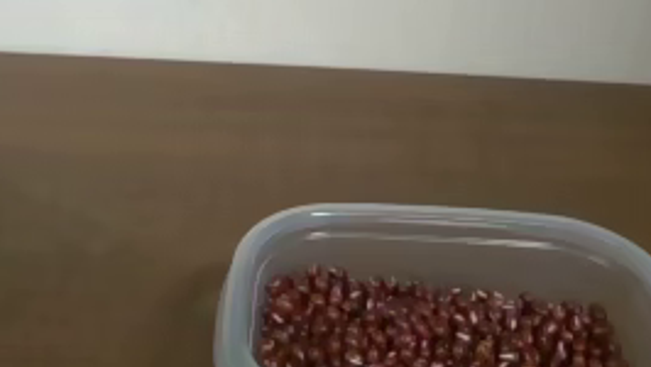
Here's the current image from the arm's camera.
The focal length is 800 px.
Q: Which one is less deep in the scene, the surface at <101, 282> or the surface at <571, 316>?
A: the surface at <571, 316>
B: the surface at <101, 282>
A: A: the surface at <571, 316>
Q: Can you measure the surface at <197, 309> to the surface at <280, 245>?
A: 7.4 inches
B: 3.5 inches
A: B: 3.5 inches
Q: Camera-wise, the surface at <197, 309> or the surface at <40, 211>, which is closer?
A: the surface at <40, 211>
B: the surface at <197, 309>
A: B: the surface at <197, 309>
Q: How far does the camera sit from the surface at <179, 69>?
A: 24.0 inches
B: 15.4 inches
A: A: 24.0 inches
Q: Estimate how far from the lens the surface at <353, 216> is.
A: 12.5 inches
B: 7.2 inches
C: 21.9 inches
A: A: 12.5 inches
